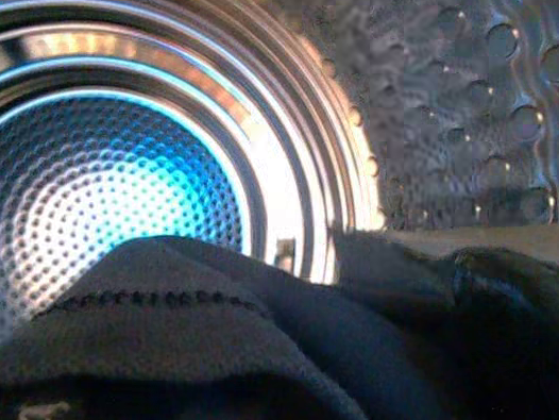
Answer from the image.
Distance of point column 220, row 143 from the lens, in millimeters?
About 496 millimeters.
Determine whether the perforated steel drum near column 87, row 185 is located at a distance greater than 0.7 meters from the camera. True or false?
False.
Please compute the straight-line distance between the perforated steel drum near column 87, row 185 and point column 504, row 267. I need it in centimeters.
About 46.2 centimeters.
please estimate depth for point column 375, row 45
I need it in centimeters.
About 40.9 centimeters.
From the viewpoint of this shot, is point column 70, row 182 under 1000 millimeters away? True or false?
True.
